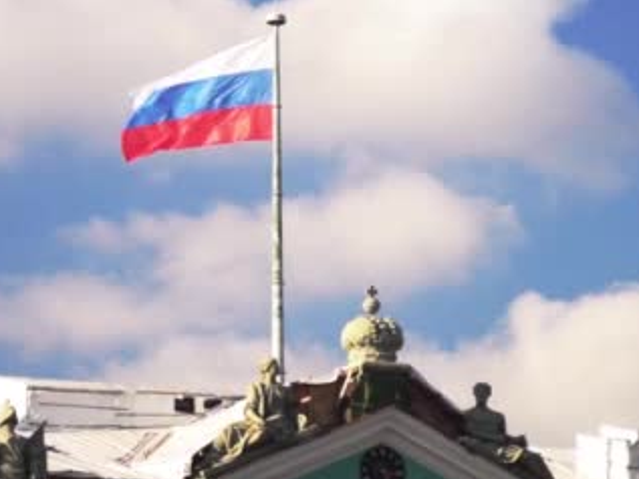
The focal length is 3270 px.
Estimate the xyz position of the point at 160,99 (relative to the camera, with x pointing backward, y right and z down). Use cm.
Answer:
(-7969, -389, -342)

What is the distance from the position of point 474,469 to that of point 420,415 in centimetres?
174

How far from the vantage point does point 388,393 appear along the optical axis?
7161cm

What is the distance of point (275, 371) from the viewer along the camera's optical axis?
70.6m

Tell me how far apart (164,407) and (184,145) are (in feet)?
20.9

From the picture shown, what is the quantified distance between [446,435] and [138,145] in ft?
40.8

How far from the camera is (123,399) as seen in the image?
78.8 meters

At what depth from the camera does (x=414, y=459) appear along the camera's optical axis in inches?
2832

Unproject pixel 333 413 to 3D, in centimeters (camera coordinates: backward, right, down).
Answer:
(-7121, 31, 380)

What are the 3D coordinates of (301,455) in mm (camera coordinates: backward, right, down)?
(-70314, -390, 4663)

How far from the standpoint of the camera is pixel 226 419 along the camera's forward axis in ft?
240

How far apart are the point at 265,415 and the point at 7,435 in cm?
589

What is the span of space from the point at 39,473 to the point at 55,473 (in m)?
1.58

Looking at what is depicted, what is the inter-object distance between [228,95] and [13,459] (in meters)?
15.2

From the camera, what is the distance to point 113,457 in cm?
7410

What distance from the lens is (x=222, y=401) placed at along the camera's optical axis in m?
79.2

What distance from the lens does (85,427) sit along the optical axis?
3052 inches

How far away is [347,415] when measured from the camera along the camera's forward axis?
234ft
